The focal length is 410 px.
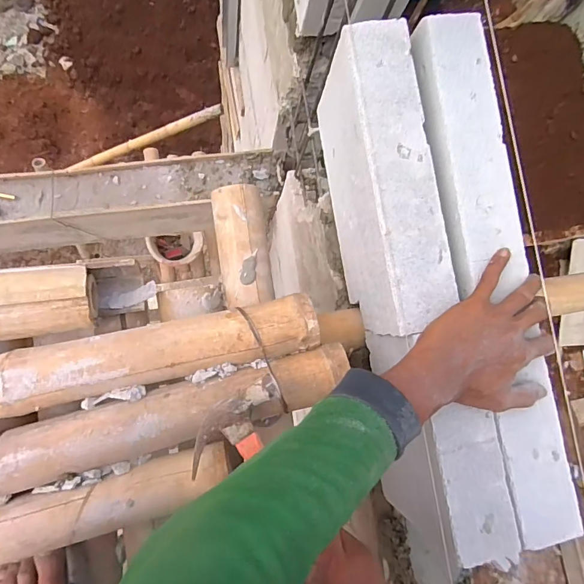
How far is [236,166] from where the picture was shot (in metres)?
1.102

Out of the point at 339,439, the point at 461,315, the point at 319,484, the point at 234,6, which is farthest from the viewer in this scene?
the point at 234,6

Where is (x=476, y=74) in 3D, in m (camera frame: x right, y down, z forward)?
(0.212, -0.250, 0.476)

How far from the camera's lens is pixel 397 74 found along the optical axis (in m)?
0.462

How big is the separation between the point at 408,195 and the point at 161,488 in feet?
1.334

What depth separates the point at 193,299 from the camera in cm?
51.8

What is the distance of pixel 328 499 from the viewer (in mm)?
259

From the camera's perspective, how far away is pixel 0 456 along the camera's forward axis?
1.344 ft

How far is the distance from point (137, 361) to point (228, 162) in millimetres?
787

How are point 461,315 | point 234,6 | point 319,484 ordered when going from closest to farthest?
1. point 319,484
2. point 461,315
3. point 234,6

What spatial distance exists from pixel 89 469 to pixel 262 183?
33.07 inches

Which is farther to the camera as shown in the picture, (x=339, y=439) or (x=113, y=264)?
(x=113, y=264)

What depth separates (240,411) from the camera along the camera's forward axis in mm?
407

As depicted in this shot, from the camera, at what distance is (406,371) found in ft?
1.215

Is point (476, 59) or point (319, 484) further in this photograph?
point (476, 59)

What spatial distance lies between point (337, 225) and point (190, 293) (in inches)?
9.84

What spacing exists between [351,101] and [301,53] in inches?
13.07

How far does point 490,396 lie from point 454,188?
22.5cm

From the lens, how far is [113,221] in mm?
1123

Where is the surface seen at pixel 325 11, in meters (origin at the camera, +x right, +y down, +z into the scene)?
(0.047, -0.394, 0.582)

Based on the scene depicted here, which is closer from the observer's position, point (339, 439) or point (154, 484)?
point (339, 439)

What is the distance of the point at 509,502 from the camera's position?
43.6 centimetres

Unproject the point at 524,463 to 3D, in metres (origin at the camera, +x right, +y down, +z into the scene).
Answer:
(0.247, 0.183, 0.441)
